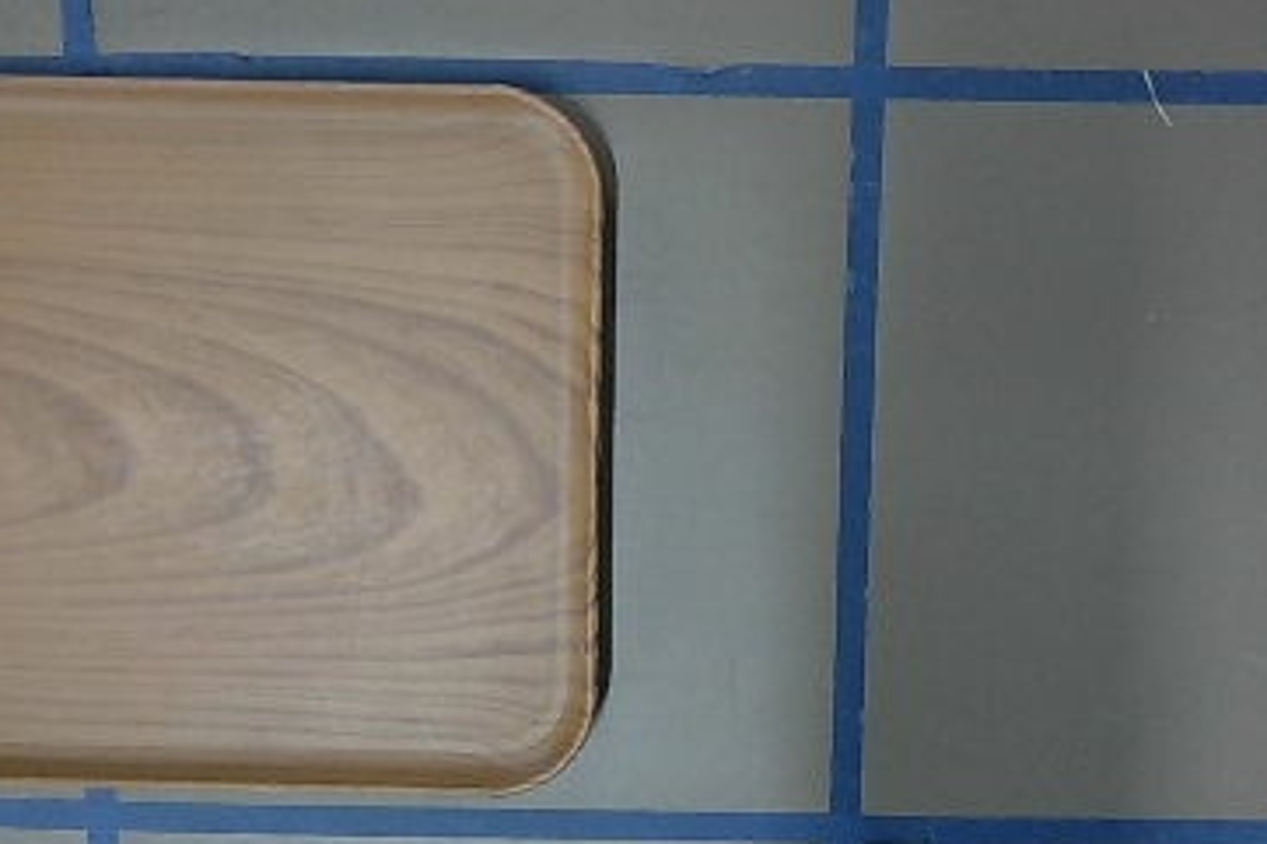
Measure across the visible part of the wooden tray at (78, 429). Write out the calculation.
True size ≈ 22.4 cm
Edges: (89, 779), (103, 83)
Size in the image = sqrt((103 - 89)^2 + (779 - 83)^2) = 696 px
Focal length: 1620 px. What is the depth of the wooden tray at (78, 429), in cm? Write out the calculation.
Distance = focal length * true size / size in the image = 1620 * 22.4 / 696 = 52.1 cm
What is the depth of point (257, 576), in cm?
52.0
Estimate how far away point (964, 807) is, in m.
0.529
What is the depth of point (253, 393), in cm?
51.3
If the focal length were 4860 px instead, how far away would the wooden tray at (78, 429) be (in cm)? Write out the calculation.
Distance = focal length * true size / size in the image = 4860 * 22.4 / 696 = 156.4 cm
